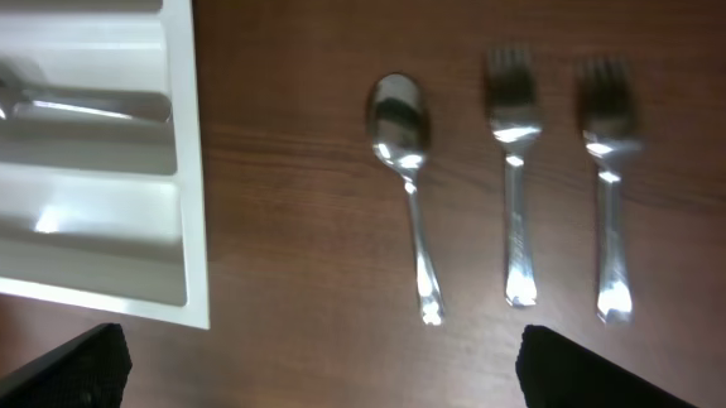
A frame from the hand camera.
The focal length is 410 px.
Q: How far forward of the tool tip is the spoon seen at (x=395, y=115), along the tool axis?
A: 21.0 cm.
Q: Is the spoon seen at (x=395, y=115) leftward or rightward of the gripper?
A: Right.
